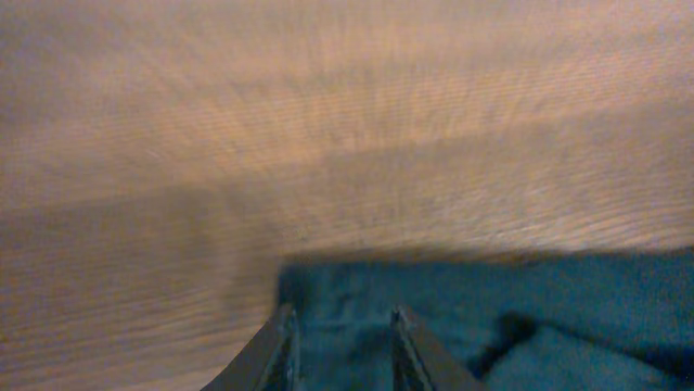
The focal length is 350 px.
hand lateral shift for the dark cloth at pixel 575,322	right: 8.8 centimeters
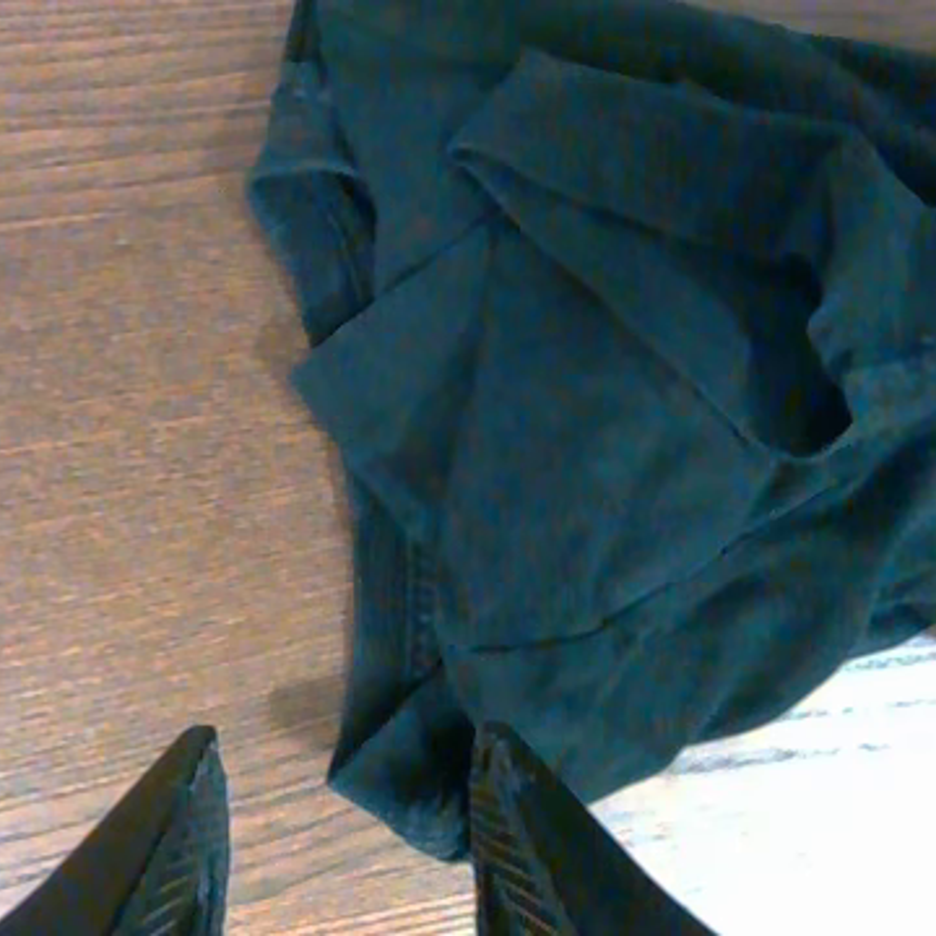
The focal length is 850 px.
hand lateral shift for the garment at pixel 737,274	right: 9.4 centimeters
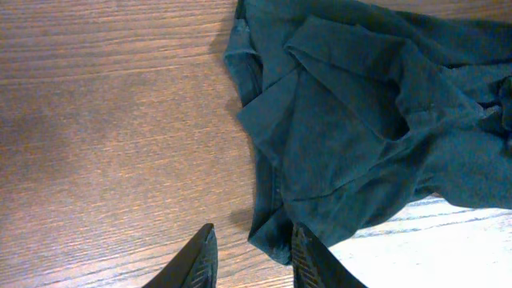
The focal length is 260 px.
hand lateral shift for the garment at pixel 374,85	right: 9.5 centimeters
